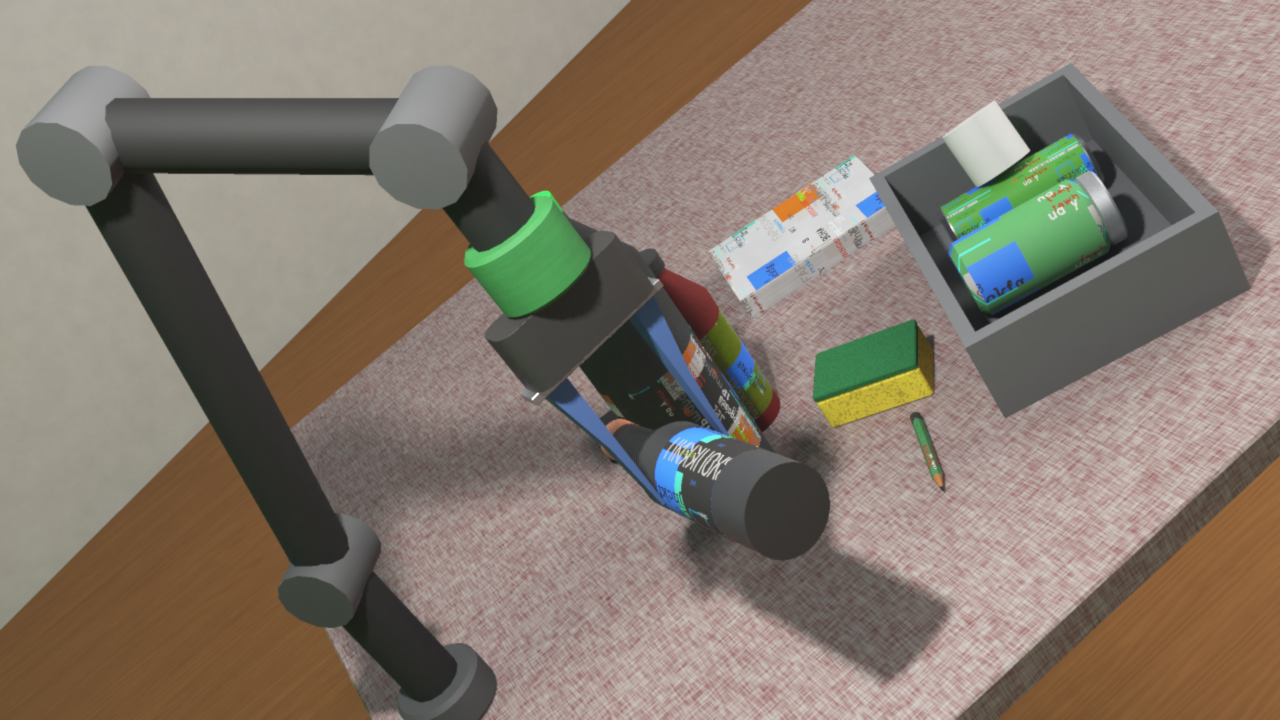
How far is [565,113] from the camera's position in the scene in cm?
420.7

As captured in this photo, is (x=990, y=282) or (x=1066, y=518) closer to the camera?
(x=1066, y=518)

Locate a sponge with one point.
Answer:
[873, 373]

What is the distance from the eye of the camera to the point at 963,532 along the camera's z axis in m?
1.080

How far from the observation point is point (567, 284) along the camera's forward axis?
90.7 centimetres

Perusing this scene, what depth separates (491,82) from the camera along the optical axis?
4.341 m

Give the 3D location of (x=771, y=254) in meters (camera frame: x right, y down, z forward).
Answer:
(0.127, -0.102, 1.461)

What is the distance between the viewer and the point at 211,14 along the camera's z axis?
3.819 m

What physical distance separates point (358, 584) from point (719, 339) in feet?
1.156

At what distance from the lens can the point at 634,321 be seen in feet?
3.184

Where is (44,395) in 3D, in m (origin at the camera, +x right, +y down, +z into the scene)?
(-1.443, 0.086, 3.670)

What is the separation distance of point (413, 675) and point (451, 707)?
0.129ft

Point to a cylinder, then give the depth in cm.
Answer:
[986, 144], 126.3 cm

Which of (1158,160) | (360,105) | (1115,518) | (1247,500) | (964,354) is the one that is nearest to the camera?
(360,105)

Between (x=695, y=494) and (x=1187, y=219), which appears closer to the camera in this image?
(x=695, y=494)

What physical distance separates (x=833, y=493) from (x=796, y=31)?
2.820 feet

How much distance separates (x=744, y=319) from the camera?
1.445m

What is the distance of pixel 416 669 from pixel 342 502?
1.458ft

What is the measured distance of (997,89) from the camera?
1513 millimetres
